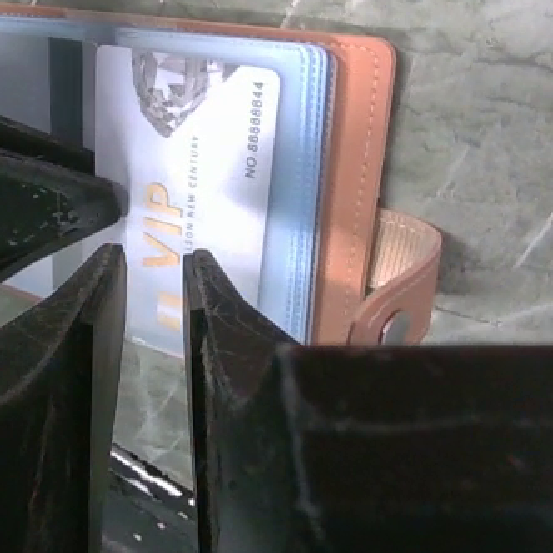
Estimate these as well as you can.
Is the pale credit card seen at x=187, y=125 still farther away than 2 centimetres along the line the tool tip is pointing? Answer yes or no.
Yes

